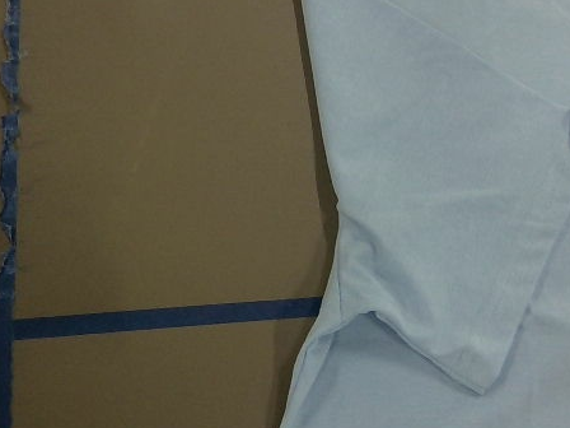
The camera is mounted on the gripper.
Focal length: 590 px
> Please tell me whether the surface at column 564, row 170 or the surface at column 307, row 347 is farther from the camera. Tell me briefly.
Probably the surface at column 564, row 170.
> which is deeper the surface at column 533, row 133 or the surface at column 368, row 263
Tell me briefly.
The surface at column 533, row 133 is the farther one.
> Of the two, the surface at column 219, row 420 and the surface at column 447, row 231, which is closest to the camera? Tell me briefly.
the surface at column 219, row 420
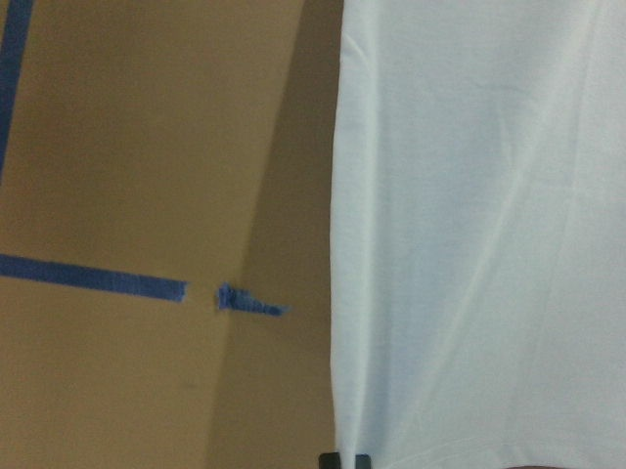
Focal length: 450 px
> Of the two, the surface at column 25, row 103 and the surface at column 596, row 374, which is closest to the camera? Tell me briefly.
the surface at column 25, row 103
